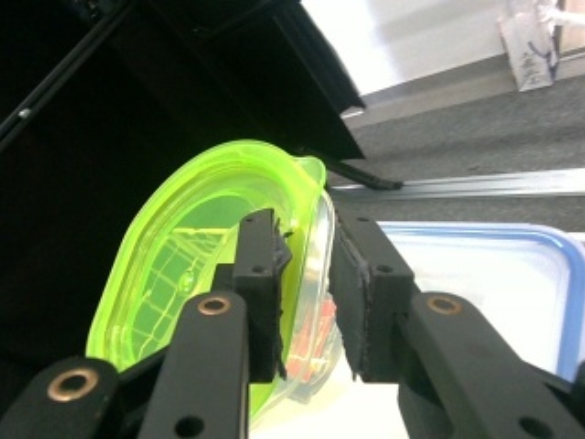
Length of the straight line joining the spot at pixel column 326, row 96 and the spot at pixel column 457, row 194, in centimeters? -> roughly 52.3 centimeters
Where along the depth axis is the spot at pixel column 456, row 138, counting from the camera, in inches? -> roughly 57.6 inches
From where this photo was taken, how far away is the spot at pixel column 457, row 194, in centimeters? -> roughly 122.7 centimeters
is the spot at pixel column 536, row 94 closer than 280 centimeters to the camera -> yes
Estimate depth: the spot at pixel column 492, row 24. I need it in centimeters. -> roughly 137.7 centimeters
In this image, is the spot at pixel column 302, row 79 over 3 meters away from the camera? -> no
